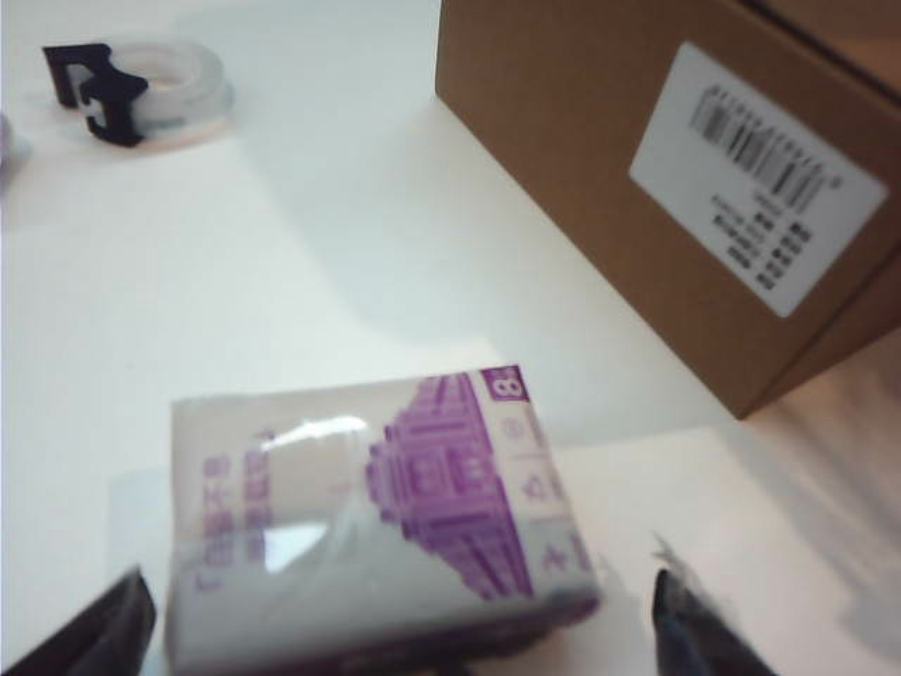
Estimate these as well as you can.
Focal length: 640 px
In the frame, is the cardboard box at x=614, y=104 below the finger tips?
no

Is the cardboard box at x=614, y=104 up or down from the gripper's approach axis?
up

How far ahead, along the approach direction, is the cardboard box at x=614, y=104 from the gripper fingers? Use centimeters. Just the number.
12.3

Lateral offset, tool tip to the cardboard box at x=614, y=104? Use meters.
right: 0.050

